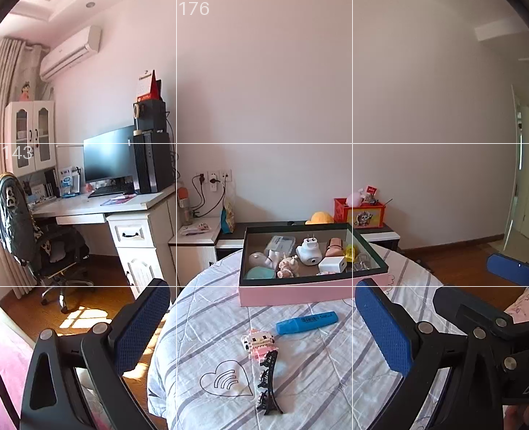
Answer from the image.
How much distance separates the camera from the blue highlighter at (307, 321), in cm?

31.8 centimeters

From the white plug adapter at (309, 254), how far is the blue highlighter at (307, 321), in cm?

18.4 centimeters

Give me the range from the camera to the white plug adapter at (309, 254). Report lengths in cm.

48.0 centimeters

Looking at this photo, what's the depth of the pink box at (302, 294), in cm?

37.2 centimeters

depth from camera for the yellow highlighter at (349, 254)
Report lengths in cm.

47.2 centimeters

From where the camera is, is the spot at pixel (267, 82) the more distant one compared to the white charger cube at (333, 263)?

Yes

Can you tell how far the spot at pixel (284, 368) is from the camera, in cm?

24.6 centimeters

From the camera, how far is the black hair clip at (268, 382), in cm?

21.6 centimeters

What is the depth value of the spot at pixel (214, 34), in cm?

120.9 centimeters

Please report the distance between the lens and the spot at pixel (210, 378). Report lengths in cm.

23.0 centimeters

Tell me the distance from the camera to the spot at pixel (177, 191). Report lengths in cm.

143.3 centimeters

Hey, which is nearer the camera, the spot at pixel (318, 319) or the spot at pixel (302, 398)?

The spot at pixel (302, 398)

